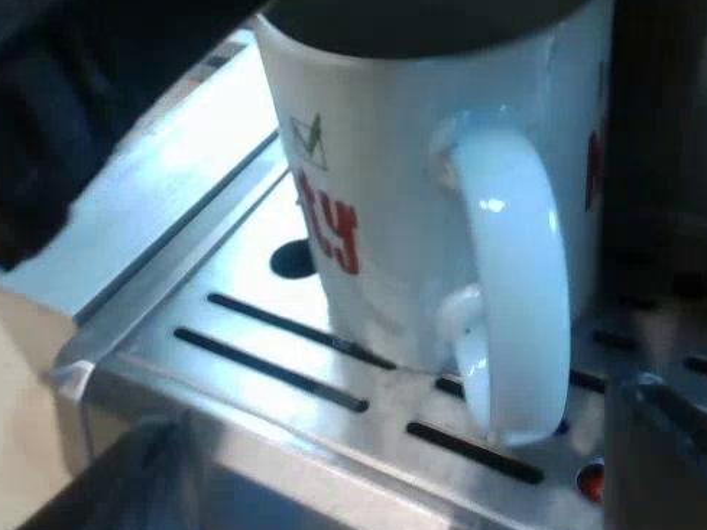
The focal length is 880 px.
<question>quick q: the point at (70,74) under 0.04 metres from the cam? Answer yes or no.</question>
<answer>no</answer>
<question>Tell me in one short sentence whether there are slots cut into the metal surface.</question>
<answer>Yes, the metal surface has several slots cut into it.</answer>
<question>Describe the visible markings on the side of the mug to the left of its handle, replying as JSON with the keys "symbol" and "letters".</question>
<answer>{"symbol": "green check mark in a box", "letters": "red letters reading 'ty'"}</answer>
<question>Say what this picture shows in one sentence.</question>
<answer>A white mug with printed markings stands on a slotted, shiny metal drip tray, with blurry dark gripper parts at the edges of the view.</answer>
